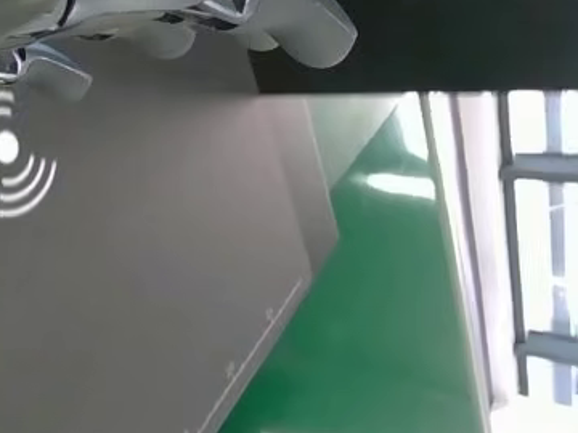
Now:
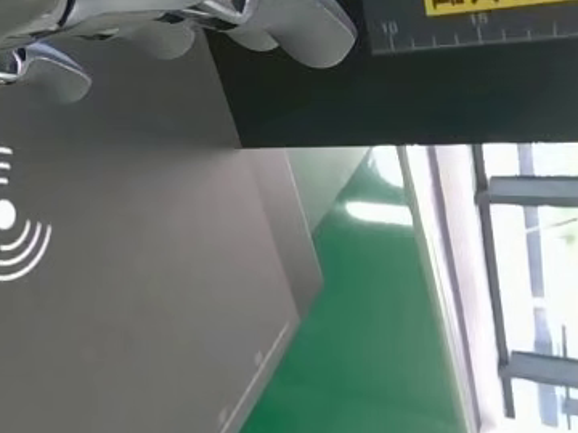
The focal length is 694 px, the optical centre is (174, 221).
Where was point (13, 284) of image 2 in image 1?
[14, 225]
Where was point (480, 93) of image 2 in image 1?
[514, 38]
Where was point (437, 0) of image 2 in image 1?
out of view
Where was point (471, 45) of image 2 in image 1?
out of view
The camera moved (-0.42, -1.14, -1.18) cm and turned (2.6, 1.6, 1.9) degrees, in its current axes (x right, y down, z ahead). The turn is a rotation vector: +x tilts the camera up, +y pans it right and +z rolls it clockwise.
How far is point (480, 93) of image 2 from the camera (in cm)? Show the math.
Match in image 1: (514, 38)
Lens distortion: small
Corrected for the turn = (514, 38) rotated by (-2.6, -1.6, -1.9) degrees = (481, 63)
Disparity in y = 63 - 93 = -30 px
Pixels from centre = 63 - 221 = -158 px
Depth = (focal length × move down - pixels from centre × move ahead) / disparity = (694 × (-1.14) - (-158) × (-1.18)) / (-30) = (-791.16 - 186.44) / (-30) = -977.6 / (-30) = 32.6 cm
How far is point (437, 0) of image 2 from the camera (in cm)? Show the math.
Match in image 1: out of view, so can't triangulate
Depth by eye ≈ 30.2 cm
